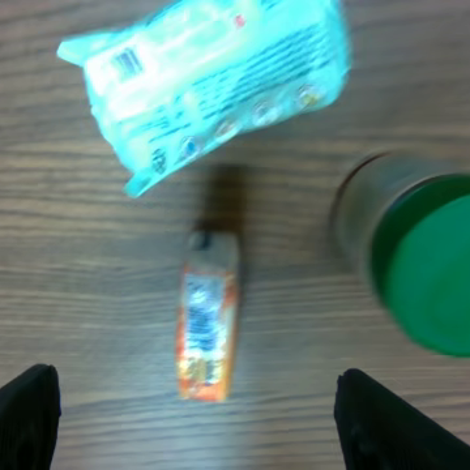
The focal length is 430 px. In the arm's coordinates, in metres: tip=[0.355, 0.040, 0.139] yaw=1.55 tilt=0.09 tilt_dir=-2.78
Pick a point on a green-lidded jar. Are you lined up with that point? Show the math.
Green-lidded jar: pixel (458, 246)
Spot straight below the gripper: (211, 206)
Offset right in the picture ≈ 0.086 m
Offset up in the picture ≈ 0.013 m, after correcting for the viewing angle (in raw pixels, the point is below the landing spot)
Picture right, in the arm's axes = (cos(yaw), sin(yaw)) = (cos(1.55), sin(1.55)) = (0.021, 1.000)
Picture up, in the arm's axes = (-sin(yaw), cos(yaw)) = (-1.000, 0.021)
Move = offset right × picture right + offset up × picture up = 0.086 × (0.021, 1.000) + 0.013 × (-1.000, 0.021) = (-0.011, 0.086) m
Target = tip + move = (0.355, 0.040) + (-0.011, 0.086) = (0.344, 0.126) m
Distance to move = √((-0.011)² + 0.086²) = 0.087 m
Lined up (within 0.02 m)? 0.087 ≥ 0.02, so no
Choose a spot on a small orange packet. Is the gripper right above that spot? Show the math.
Small orange packet: pixel (209, 299)
Spot straight below the gripper: (211, 206)
Offset right in the picture ≈ 0.001 m
Offset up in the picture ≈ -0.026 m
Picture right, in the arm's axes = (cos(yaw), sin(yaw)) = (cos(1.55), sin(1.55)) = (0.021, 1.000)
Picture up, in the arm's axes = (-sin(yaw), cos(yaw)) = (-1.000, 0.021)
Move = offset right × picture right + offset up × picture up = 0.001 × (0.021, 1.000) + (-0.026) × (-1.000, 0.021) = (0.026, 0.000) m
Target = tip + move = (0.355, 0.040) + (0.026, 0.000) = (0.381, 0.040) m
Distance to move = √(0.026² + 0.000²) = 0.026 m
Lined up (within 0.02 m)? 0.026 ≥ 0.02, so no
